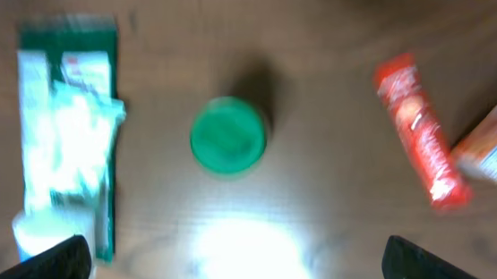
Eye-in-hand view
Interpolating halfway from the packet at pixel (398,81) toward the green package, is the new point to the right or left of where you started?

left

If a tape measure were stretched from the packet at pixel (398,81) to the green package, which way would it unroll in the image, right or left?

left

